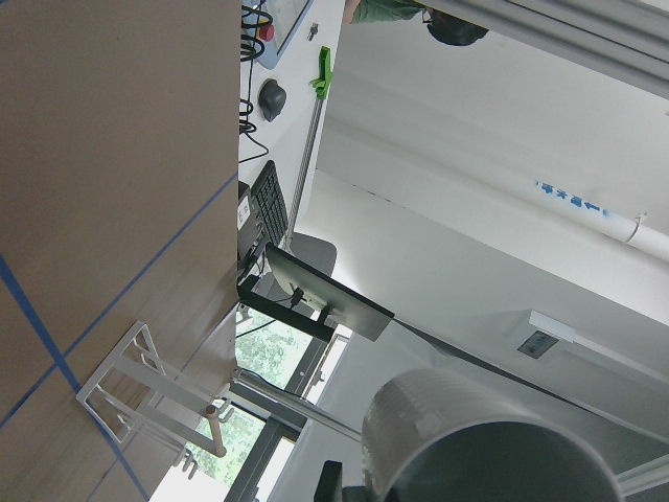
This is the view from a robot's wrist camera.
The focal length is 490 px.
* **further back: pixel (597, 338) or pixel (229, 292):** Pixel (597, 338).
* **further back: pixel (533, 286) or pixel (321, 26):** Pixel (533, 286).
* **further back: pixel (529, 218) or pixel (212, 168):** Pixel (529, 218).
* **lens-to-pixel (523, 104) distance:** 8.2 feet.
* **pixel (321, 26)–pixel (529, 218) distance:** 5.6 feet.
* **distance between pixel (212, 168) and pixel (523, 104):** 7.3 feet.
